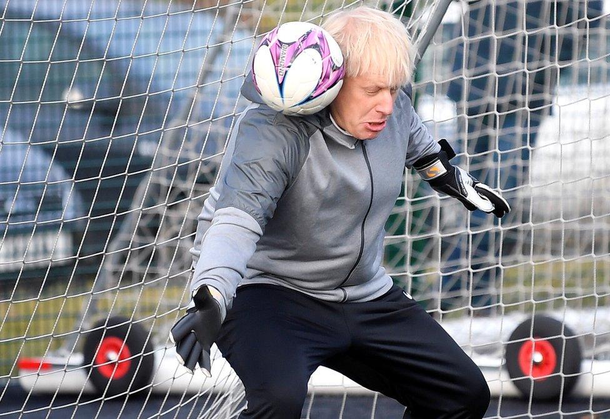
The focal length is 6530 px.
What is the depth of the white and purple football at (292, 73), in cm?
1628.7
